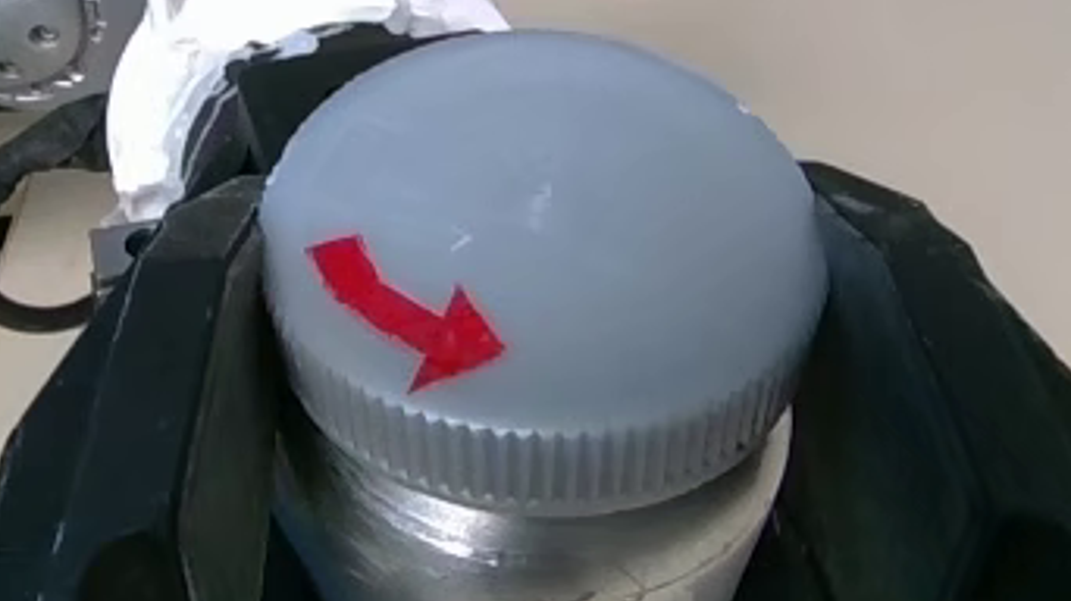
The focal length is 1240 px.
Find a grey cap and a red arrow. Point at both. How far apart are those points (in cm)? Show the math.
Grey cap: pixel (546, 267), depth ~ 11.0 cm
Red arrow: pixel (455, 342), depth ~ 10.8 cm
Offset across the image ~ 1.0 cm
Depth offset = 11.0 - 10.8 = 0.2 cm
Total distance = sqrt(offset across the image**2 + depth offset**2) = sqrt(1.0**2 + 0.2**2) = 1.0 cm
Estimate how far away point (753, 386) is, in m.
0.103
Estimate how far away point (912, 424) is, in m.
0.092
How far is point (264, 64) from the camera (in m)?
0.193
